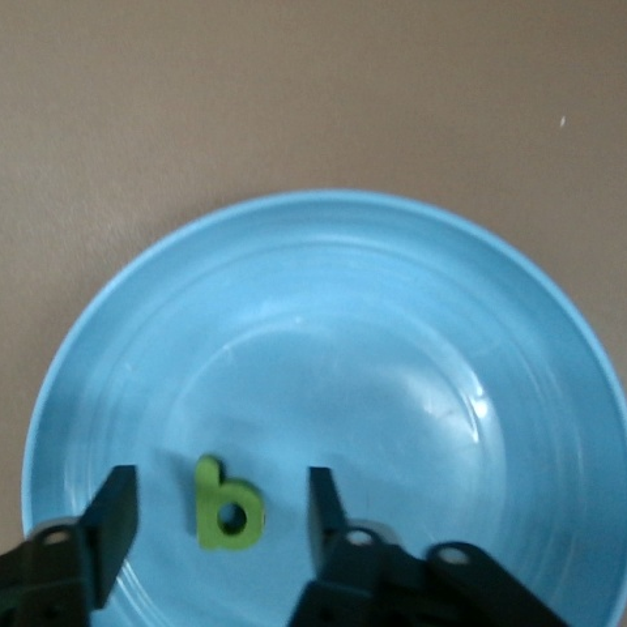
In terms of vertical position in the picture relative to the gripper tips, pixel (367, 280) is further up.
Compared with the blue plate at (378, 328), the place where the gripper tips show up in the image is lower.
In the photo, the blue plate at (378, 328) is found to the right of the gripper.
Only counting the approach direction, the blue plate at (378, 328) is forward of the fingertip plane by 22 mm.
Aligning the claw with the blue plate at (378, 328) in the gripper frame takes 55 mm to the right and 57 mm up.
